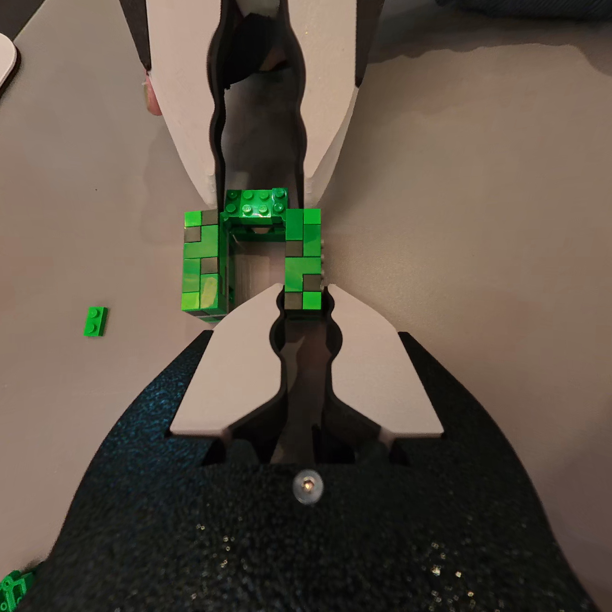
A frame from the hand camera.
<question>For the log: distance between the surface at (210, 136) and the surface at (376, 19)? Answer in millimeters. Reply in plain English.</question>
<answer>In the real scene, the surface at (210, 136) and the surface at (376, 19) are separated by 78 mm, point to point.</answer>
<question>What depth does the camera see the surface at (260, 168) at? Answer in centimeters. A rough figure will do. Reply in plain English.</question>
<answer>Seen from the camera, the surface at (260, 168) lies at a depth of 17 cm.</answer>
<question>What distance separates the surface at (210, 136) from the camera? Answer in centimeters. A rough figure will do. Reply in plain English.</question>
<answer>From where the picture was taken, the surface at (210, 136) is about 11 cm away.</answer>
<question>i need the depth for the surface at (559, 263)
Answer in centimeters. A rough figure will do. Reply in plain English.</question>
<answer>Looking through the camera, the surface at (559, 263) is about 15 cm away.</answer>
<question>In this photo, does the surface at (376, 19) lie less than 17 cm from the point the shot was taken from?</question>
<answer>Yes.</answer>
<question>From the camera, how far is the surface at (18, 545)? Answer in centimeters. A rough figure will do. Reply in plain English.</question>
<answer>From the lens, the surface at (18, 545) is about 12 cm away.</answer>
